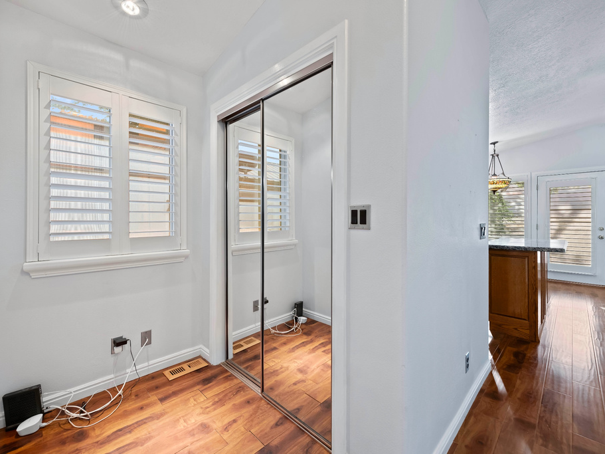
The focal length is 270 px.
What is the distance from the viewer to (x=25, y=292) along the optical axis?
1.67 meters

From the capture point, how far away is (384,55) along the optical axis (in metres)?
1.16

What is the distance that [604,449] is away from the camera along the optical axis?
146cm

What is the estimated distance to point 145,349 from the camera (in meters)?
2.14

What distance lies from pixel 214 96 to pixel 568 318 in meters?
4.63

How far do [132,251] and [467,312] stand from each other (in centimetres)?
239

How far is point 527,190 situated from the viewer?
5.43 m

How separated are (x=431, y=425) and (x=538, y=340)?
7.13ft

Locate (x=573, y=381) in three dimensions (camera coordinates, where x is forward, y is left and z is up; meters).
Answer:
(2.06, -2.00, -1.14)

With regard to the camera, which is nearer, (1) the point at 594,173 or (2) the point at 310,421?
(2) the point at 310,421

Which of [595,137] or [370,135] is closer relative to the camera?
[370,135]

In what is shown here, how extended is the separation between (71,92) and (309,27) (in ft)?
5.30

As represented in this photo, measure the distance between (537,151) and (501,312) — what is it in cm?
419

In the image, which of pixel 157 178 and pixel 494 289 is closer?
pixel 157 178

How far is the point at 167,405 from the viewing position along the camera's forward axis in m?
1.81

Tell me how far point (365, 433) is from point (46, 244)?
214 cm

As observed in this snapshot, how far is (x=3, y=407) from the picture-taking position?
159 cm

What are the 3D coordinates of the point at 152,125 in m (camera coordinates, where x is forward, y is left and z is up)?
(2.16, 1.19, 0.80)

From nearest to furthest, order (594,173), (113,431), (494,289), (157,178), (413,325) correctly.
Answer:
1. (413,325)
2. (113,431)
3. (157,178)
4. (494,289)
5. (594,173)

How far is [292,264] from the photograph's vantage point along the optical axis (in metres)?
1.79

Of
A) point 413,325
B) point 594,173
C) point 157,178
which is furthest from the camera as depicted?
point 594,173

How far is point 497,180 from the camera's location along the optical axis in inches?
146

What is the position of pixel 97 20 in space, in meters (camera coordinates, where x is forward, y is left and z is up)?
(1.78, 1.34, 1.34)
